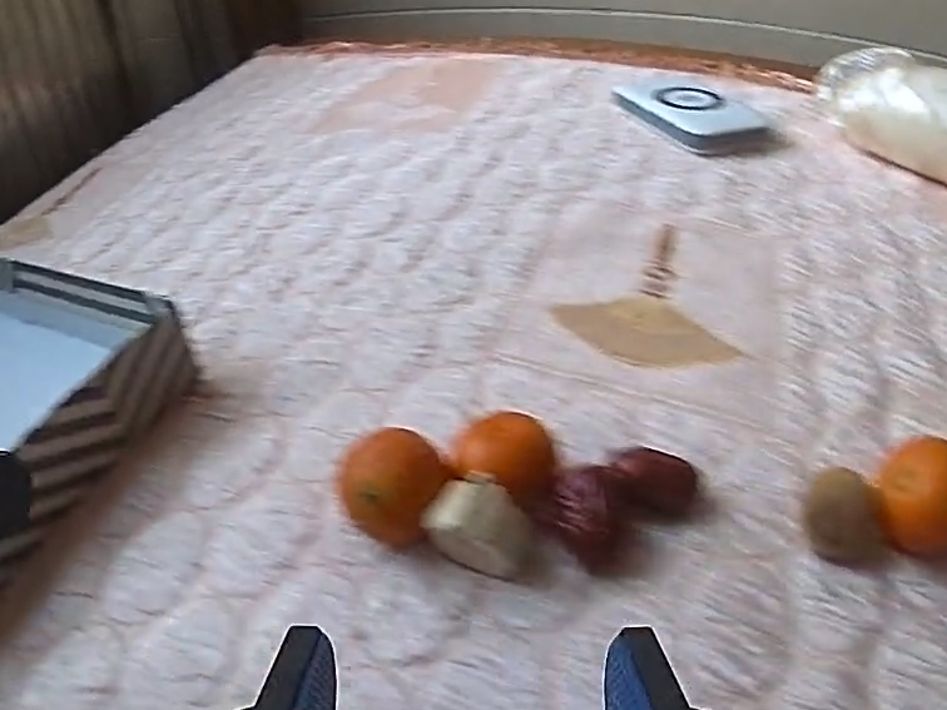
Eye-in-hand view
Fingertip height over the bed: 5.9 cm.
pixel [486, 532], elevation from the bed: 2.1 cm.
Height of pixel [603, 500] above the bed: 1.5 cm.
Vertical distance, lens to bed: 17.6 cm.
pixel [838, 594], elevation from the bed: 0.0 cm.
